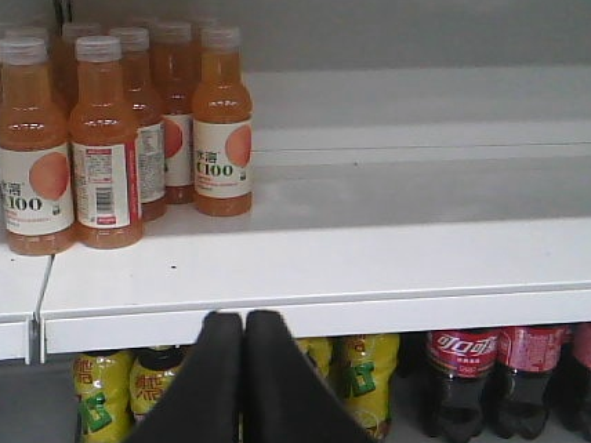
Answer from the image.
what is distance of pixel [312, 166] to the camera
about 0.897 metres
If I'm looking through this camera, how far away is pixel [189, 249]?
about 0.659 metres
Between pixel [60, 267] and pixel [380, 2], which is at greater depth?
pixel [380, 2]
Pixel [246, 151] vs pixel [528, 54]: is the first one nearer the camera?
yep
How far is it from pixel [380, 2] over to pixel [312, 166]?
about 0.221 metres
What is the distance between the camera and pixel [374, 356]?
about 0.788 metres
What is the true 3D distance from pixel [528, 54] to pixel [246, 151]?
about 0.425 metres
